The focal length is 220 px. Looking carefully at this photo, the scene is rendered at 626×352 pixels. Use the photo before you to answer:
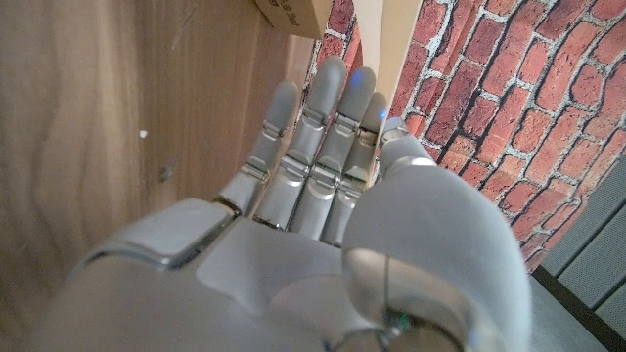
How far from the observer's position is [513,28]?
1.650 ft

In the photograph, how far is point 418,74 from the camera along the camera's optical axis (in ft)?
1.803

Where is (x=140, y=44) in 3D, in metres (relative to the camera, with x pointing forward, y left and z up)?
(0.135, 0.110, 0.080)

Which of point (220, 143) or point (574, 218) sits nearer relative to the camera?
point (220, 143)

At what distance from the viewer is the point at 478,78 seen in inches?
21.04

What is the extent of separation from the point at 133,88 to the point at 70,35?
3.8cm

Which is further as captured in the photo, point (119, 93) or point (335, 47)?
point (335, 47)

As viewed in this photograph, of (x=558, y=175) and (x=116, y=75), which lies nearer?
(x=116, y=75)

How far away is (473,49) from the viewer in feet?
1.703

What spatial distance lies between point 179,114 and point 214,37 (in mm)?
74

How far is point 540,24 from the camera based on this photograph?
497 millimetres

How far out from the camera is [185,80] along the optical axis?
18.0 centimetres

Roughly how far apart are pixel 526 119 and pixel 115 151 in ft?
2.552

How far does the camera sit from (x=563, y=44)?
0.508 m

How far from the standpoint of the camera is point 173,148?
7.50 inches

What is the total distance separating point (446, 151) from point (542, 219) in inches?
13.10

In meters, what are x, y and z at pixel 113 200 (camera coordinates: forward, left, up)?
(0.151, 0.141, -0.011)

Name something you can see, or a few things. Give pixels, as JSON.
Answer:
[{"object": "cardboard box", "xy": [292, 12]}]
